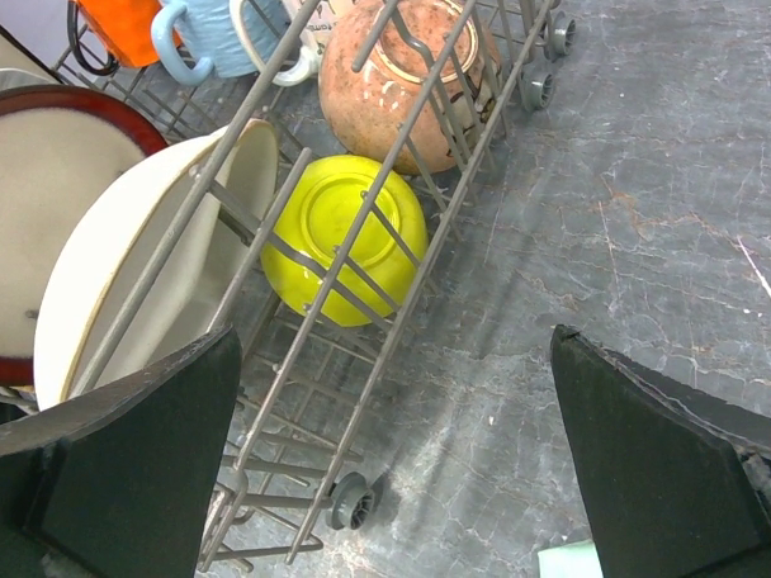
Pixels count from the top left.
Question: How far should I advance the hand so its fingertips are level with the speckled tan glazed bowl at [368, 96]?
Answer: 216 millimeters

Question: How far must the jaws travel forward to reach the level of the lime-green bowl at [322, 207]?
Answer: 150 millimeters

Question: Would the tool's pointing direction hit within 39 millimeters of the speckled tan glazed bowl at [368, 96]? Answer yes or no.
Answer: no

Question: What's the lateral misalignment of the lime-green bowl at [322, 207] relative to the jaws?
Answer: 44 millimeters left

